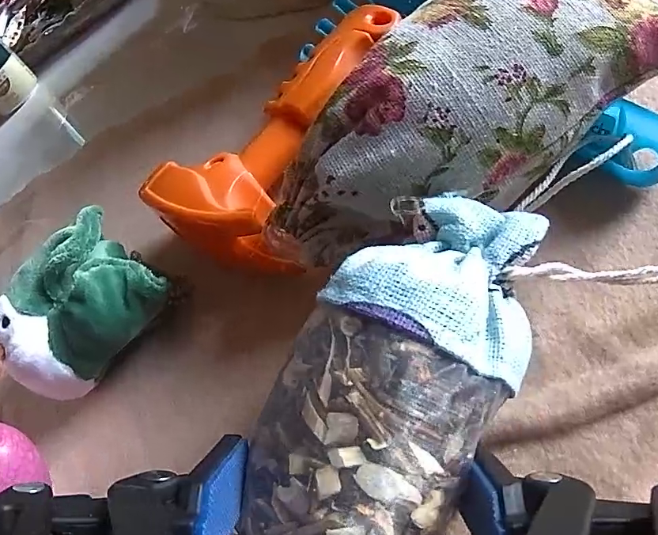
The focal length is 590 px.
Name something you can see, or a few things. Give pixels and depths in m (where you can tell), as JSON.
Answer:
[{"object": "clear herb pouch", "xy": [376, 469]}, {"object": "floral cloth bag", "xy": [503, 88], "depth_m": 0.156}]

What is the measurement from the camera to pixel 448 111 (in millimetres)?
158

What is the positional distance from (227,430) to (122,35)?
1.337 feet

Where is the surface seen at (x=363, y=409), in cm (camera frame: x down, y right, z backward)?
(2.9, 0.7, -11.7)

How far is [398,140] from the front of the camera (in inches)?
6.38

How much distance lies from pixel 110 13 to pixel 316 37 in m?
0.330

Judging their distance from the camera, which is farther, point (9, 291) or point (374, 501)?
point (9, 291)

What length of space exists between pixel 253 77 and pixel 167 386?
18.6 centimetres

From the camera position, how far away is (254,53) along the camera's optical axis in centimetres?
33.9

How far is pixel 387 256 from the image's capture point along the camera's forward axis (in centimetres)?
13.1

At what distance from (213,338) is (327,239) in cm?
6.8

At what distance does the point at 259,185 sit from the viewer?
0.220 meters

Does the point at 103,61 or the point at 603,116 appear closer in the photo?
the point at 603,116

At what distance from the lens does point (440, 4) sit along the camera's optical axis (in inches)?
6.70

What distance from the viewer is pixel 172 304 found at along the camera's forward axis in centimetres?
24.1

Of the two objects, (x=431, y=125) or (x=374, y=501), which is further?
(x=431, y=125)

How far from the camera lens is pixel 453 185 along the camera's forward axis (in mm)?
164

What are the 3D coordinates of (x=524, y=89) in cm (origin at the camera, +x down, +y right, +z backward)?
(-5.1, 5.5, -15.6)
